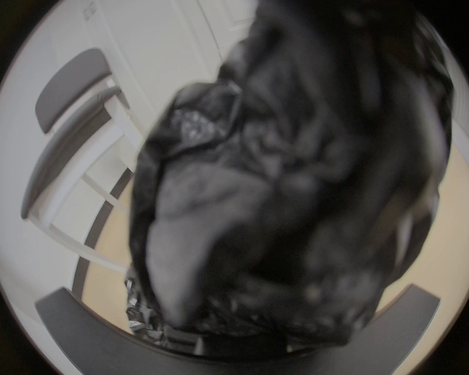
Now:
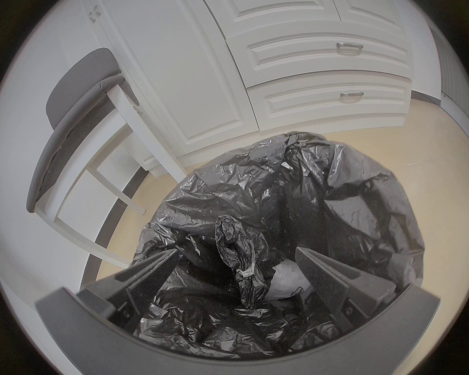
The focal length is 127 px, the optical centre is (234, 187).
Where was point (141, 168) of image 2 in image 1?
[127, 169]
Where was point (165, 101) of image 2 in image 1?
[155, 104]
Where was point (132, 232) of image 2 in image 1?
[121, 235]
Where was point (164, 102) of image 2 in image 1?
[155, 105]
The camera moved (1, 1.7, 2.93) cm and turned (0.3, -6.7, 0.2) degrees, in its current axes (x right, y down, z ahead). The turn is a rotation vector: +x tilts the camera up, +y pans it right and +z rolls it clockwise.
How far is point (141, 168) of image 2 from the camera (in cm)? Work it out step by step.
Same point in image 1: (127, 169)
Lens distortion: too large to triangulate
Depth ≈ 93.5 cm
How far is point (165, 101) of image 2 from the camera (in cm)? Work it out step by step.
Same point in image 1: (155, 104)
Lens distortion: too large to triangulate
Depth ≈ 42.9 cm
